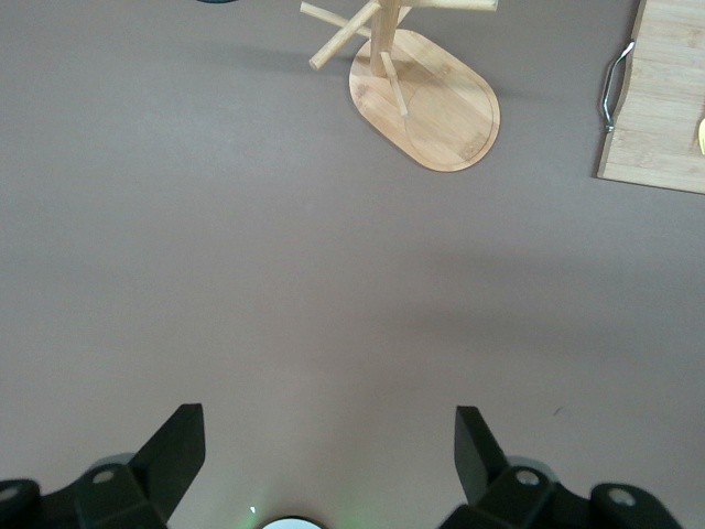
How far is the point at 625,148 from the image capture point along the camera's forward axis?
0.57 metres

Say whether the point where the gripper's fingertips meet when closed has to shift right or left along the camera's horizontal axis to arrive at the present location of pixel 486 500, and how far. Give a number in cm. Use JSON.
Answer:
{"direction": "right", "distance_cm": 4.0}

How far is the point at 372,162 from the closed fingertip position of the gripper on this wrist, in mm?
483

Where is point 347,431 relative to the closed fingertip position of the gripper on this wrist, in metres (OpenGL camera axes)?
(-0.003, -0.194, -0.509)

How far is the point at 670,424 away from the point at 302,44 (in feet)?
2.59

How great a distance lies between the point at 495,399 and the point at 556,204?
12.09 inches

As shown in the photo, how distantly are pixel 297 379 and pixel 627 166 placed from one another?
561 mm

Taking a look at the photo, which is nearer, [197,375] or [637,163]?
[637,163]

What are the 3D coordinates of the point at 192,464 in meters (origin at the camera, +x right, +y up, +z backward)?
(-0.055, -0.066, -0.143)

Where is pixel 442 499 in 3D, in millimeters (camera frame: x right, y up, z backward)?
(141, -376, -693)

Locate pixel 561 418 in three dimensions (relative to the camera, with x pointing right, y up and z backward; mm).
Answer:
(321, -233, -663)

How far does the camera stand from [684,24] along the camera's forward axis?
1.786ft

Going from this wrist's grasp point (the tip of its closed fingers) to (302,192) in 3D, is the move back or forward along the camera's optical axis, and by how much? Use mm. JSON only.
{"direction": "forward", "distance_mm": 442}

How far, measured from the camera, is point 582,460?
67.5cm

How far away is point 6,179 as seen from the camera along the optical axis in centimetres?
60.7

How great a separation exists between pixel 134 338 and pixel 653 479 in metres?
0.85

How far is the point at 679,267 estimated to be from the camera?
618mm

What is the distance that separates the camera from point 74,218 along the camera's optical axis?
61.7 centimetres

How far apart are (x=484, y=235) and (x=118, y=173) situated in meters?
0.53

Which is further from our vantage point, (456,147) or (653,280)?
(653,280)

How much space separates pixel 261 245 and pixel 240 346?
6.30 inches

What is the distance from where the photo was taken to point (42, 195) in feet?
2.00

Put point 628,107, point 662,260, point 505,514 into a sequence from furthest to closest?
1. point 662,260
2. point 628,107
3. point 505,514

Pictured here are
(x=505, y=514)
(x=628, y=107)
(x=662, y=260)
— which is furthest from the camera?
(x=662, y=260)

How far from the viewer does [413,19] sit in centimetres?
56.3

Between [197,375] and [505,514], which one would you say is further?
[197,375]

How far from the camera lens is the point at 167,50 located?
574 mm
